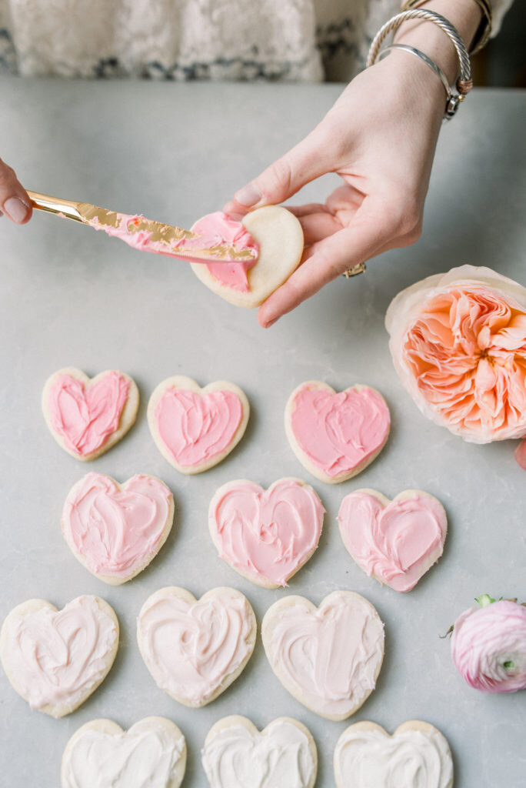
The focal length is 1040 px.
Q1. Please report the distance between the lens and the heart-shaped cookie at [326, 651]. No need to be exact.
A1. Roughly 0.55 m.

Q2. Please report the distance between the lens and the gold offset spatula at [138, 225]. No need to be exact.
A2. Roughly 0.52 m.

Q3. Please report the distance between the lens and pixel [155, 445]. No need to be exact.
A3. Roughly 0.59 m.

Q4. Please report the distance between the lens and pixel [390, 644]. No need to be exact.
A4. Roughly 0.56 m.

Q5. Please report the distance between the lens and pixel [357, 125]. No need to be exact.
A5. Roughly 0.53 m.

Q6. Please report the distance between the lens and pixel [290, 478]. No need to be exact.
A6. Roughly 0.58 m.

